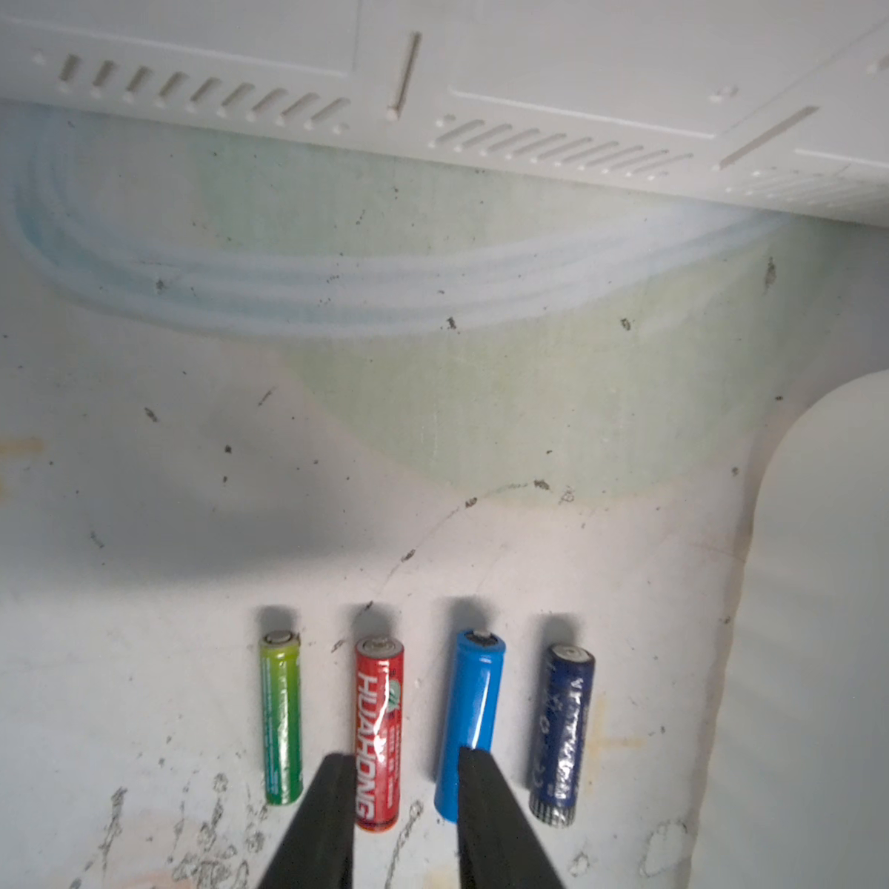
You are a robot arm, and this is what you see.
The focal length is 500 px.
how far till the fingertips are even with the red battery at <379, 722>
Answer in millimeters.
27 millimeters
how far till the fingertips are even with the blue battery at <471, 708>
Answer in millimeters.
32 millimeters
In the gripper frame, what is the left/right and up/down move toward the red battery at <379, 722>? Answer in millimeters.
left by 7 millimeters / down by 26 millimeters
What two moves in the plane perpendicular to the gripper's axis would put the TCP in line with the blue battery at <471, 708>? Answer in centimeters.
right by 1.7 centimeters / down by 2.8 centimeters
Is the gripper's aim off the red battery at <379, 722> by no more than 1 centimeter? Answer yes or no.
no
